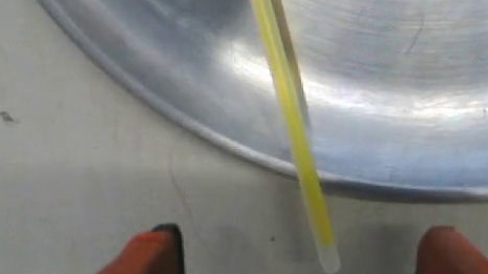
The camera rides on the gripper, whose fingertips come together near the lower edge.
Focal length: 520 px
Compute the distance between the fingertips and the round silver plate @ (465, 26). [millimeters]
=> 70
